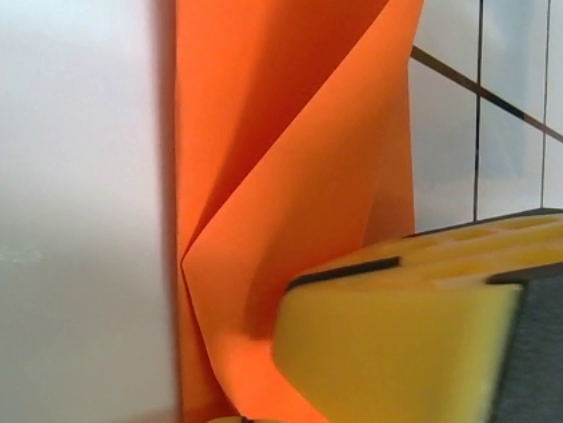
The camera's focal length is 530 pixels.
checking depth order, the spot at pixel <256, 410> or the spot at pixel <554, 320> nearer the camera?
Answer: the spot at pixel <554, 320>
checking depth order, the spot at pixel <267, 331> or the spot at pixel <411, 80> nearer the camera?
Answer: the spot at pixel <267, 331>
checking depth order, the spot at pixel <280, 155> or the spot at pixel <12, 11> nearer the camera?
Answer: the spot at pixel <12, 11>
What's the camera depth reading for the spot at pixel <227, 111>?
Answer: 97 mm
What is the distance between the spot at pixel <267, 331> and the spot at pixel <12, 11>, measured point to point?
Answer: 69 mm
